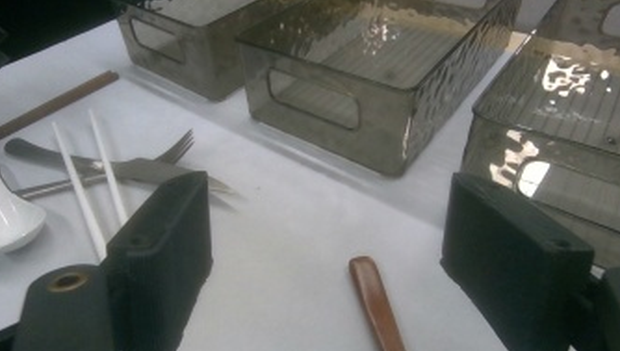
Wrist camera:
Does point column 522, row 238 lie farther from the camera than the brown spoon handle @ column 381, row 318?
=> No
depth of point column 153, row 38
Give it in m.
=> Point column 153, row 38 sits about 0.388 m away.
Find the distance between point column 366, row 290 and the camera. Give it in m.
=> Around 0.230 m.
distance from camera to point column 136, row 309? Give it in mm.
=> The camera is 63 mm from point column 136, row 309.
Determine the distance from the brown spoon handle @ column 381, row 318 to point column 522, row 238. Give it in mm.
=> About 157 mm.
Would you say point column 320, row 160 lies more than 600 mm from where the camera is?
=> No
